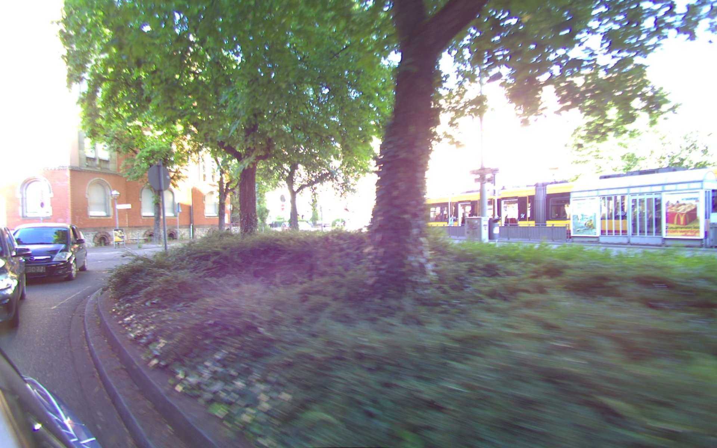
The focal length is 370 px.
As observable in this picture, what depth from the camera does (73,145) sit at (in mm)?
24828

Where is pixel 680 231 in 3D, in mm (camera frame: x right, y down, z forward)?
(13137, 329, 14927)

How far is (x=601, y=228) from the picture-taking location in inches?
695

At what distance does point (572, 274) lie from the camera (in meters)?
4.61

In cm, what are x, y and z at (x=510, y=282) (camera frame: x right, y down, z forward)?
(215, 79, 508)

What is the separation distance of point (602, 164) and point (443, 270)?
3779cm

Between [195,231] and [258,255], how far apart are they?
30442 millimetres

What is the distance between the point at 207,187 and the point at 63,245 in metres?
27.0

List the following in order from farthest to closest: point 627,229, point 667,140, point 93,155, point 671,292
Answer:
point 667,140
point 93,155
point 627,229
point 671,292

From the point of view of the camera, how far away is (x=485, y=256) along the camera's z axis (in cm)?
599

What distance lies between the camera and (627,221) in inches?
728

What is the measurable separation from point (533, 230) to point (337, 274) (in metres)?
18.1

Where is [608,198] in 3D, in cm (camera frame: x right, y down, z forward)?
(1190, -111, 1739)

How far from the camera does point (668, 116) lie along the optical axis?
736 cm

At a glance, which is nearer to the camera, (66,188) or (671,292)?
(671,292)

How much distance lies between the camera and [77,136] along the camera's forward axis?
82.3 ft

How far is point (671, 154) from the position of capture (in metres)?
31.3

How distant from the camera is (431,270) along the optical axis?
14.7 ft

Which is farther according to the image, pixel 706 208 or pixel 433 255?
pixel 706 208

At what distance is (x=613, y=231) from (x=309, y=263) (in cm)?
1926

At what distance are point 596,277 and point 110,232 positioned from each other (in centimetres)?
3101

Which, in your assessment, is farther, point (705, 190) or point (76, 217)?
point (76, 217)

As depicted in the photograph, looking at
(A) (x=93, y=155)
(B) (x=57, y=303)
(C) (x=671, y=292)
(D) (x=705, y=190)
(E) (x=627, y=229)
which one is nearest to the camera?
(C) (x=671, y=292)
